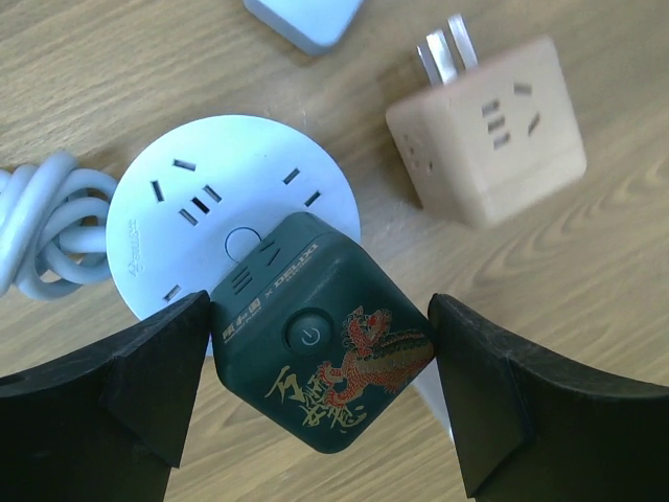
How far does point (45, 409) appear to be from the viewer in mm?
65

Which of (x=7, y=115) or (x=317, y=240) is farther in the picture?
(x=7, y=115)

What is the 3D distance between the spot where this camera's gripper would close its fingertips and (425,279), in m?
0.09

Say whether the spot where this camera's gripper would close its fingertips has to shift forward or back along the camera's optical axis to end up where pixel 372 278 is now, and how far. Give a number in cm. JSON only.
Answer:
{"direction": "back", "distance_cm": 3.1}

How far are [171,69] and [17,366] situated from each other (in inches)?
6.02

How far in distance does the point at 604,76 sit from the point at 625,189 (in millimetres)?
65

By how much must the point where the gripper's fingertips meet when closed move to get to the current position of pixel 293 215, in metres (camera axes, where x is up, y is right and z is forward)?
(0.032, -0.011, 0.005)

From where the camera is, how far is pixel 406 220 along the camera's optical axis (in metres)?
0.21

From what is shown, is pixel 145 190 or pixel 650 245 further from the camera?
pixel 650 245

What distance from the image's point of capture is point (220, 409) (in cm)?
21.4

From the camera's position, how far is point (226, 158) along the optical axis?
0.15 metres

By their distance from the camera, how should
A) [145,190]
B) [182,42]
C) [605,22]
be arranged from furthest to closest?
[605,22] > [182,42] > [145,190]

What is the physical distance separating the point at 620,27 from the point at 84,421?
0.28 meters

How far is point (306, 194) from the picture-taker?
6.50 inches

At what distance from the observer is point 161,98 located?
6.90 inches

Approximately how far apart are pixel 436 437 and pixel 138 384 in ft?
0.67

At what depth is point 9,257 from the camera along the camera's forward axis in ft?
0.45

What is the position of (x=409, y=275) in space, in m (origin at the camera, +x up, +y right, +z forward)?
(-0.010, 0.038, 0.219)

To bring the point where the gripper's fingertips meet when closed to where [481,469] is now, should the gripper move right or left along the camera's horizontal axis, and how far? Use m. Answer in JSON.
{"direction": "right", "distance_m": 0.041}

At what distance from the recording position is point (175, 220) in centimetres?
15.5

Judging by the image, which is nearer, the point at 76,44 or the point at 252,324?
the point at 252,324

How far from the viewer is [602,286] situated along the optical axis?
0.25m

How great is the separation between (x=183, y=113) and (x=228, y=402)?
0.14 m

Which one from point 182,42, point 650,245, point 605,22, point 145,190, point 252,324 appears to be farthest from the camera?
point 650,245

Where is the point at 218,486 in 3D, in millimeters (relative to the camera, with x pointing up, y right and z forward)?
(-127, -66, 224)

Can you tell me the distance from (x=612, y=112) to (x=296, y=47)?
0.573 ft

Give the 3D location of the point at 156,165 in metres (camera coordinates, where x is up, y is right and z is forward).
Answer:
(0.033, -0.066, 0.148)
